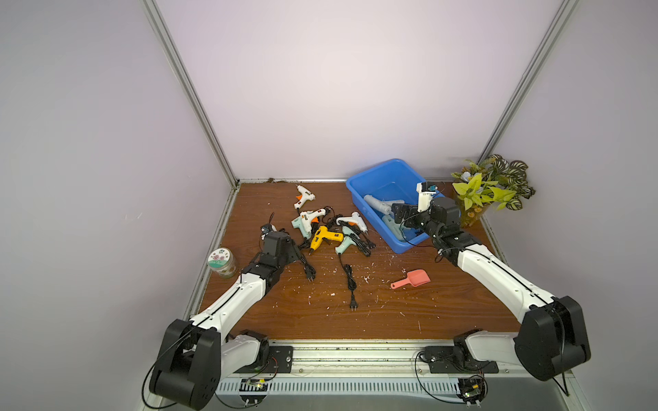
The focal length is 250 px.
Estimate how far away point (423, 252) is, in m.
0.987
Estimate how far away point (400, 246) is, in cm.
87.2
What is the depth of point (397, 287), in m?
0.875
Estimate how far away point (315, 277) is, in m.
0.916
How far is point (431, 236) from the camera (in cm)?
68.8
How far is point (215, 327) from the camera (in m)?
0.445
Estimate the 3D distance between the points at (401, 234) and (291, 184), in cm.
59.4
